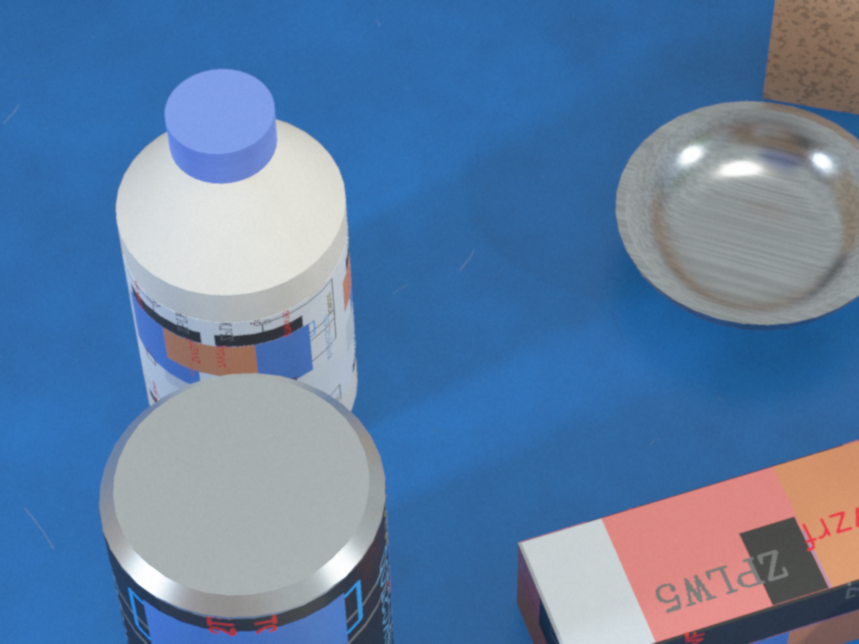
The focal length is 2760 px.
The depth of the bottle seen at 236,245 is 76.1 centimetres.
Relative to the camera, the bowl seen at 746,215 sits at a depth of 89.0 centimetres.
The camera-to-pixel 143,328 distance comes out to 80.4 centimetres.
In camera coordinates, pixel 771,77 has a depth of 91.3 centimetres.
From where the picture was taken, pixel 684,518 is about 78.7 centimetres away.
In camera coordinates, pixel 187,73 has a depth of 93.3 centimetres.
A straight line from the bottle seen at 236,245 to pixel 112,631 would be 12.9 centimetres long.
